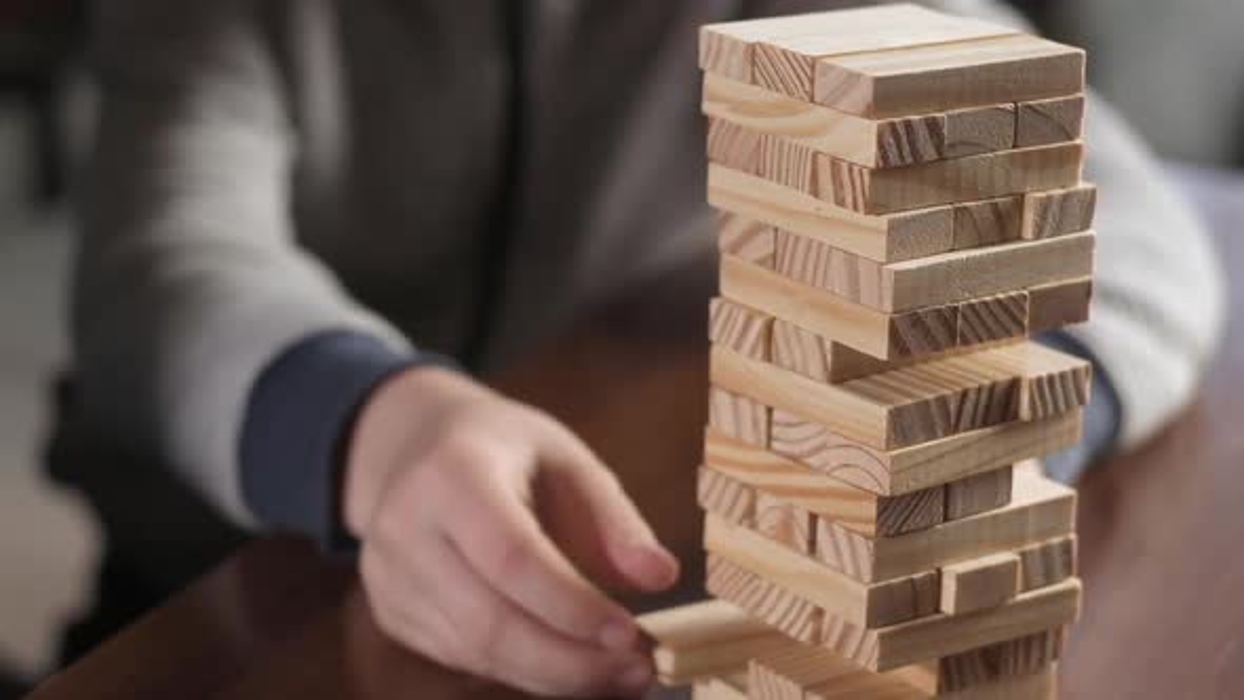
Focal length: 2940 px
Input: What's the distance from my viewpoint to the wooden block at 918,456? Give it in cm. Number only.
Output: 65.9
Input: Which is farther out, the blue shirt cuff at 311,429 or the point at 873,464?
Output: blue shirt cuff at 311,429
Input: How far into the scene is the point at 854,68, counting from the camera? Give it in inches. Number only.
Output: 25.1
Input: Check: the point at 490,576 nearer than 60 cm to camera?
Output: No.
